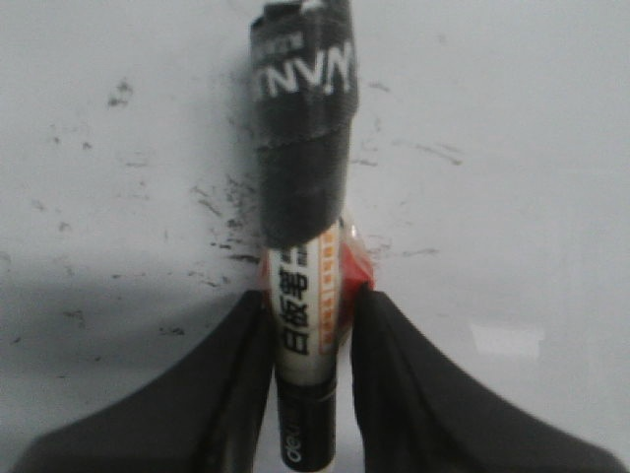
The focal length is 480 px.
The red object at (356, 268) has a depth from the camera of 12 centimeters.
